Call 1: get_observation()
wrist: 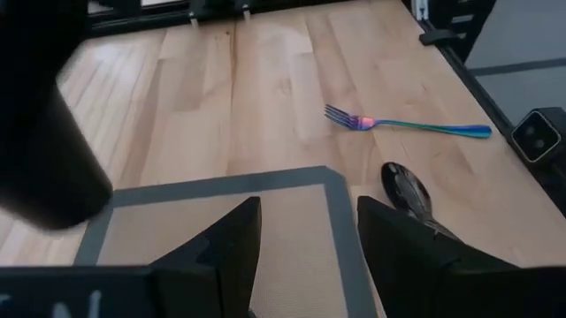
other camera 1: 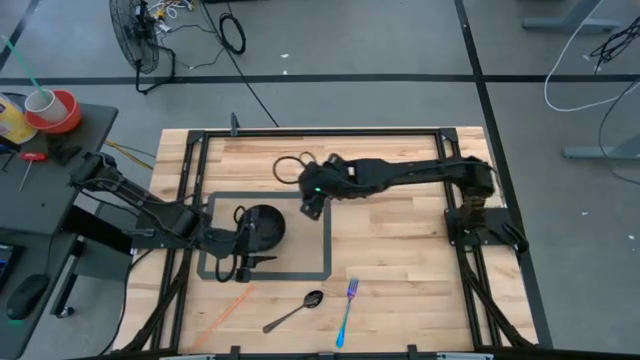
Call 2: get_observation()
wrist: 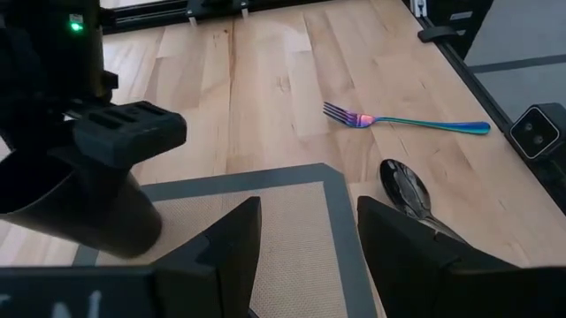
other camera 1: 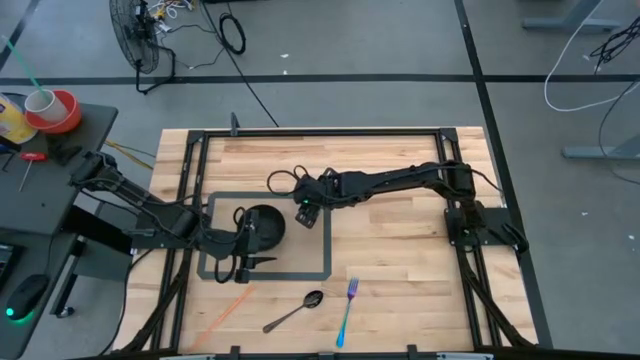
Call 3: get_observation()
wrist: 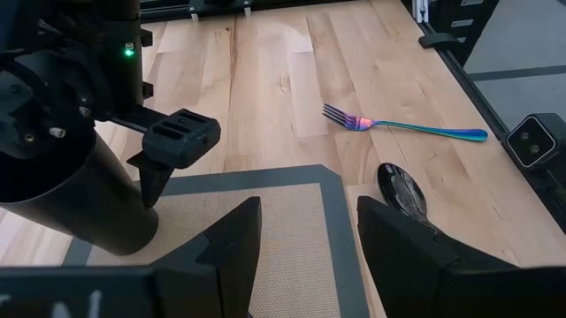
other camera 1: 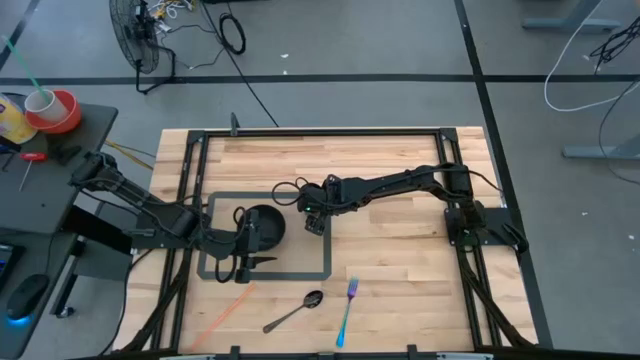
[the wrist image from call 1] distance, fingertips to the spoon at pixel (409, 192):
21.3 cm
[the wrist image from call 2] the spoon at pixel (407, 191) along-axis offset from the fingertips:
16.4 cm
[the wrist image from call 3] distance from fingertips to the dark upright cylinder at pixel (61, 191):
18.0 cm
